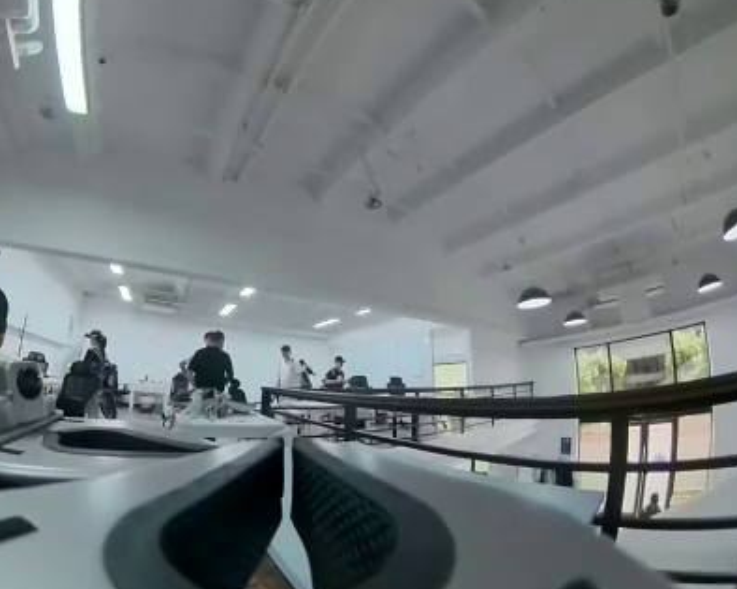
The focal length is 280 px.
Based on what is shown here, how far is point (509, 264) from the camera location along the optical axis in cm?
541.9

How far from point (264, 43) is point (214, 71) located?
549mm

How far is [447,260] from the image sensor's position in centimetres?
568.3

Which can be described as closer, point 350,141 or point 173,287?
point 350,141

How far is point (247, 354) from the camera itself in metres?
5.106

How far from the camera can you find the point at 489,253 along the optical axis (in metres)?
5.409

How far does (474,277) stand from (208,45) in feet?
19.796

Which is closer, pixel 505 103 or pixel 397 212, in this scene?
pixel 505 103

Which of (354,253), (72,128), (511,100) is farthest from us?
(354,253)

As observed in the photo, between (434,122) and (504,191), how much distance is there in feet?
5.653

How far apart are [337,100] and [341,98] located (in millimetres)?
41

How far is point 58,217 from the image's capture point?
1651 millimetres

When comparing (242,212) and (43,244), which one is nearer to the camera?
(43,244)

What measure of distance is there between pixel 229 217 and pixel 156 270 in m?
1.056

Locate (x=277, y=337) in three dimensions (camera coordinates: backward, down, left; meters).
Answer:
(-5.627, 0.917, 1.877)

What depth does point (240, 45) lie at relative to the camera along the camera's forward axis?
5.287ft

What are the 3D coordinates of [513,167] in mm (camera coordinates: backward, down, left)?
(-3568, -1661, -1995)

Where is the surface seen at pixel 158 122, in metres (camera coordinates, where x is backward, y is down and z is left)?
(-2.016, -1.782, 1.987)

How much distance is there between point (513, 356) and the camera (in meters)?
6.728

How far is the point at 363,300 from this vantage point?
4.178 m

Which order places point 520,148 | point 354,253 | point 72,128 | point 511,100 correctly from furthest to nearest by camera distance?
point 354,253, point 520,148, point 511,100, point 72,128

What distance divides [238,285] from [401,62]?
280.2 centimetres

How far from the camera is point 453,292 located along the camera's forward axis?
18.602 ft
